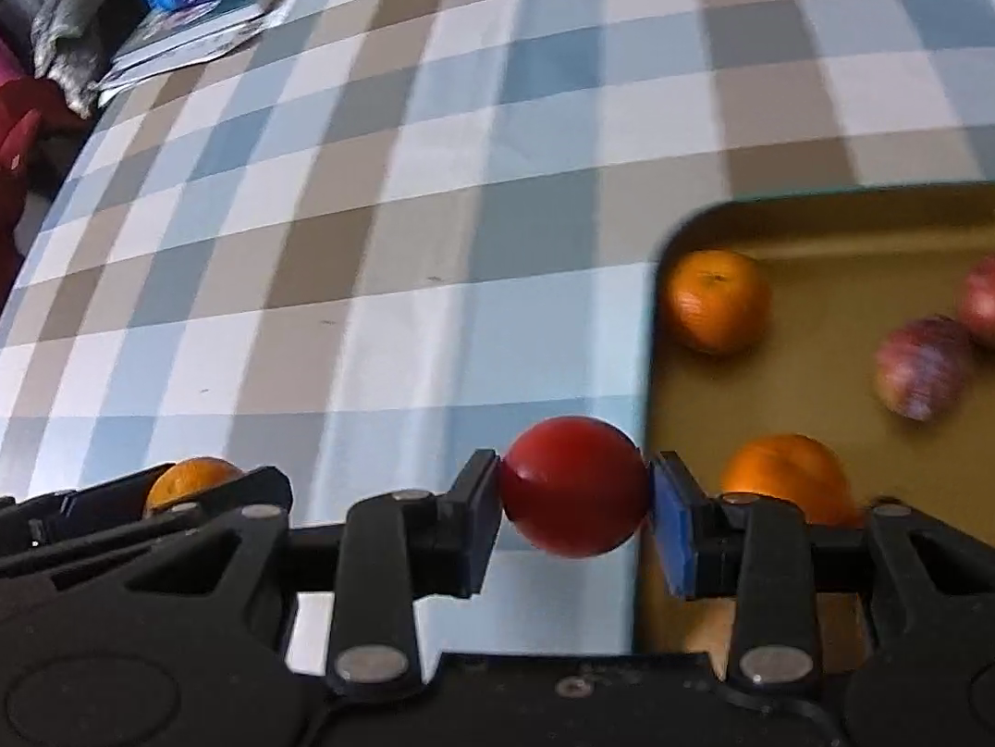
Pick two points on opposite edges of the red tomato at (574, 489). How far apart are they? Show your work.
True size ≈ 2.9 cm
Endpoints: (574, 417), (574, 557)
Apparent size = 557 - 417 = 140 px
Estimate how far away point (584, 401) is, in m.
0.286
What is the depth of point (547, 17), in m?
0.446
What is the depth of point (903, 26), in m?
0.360
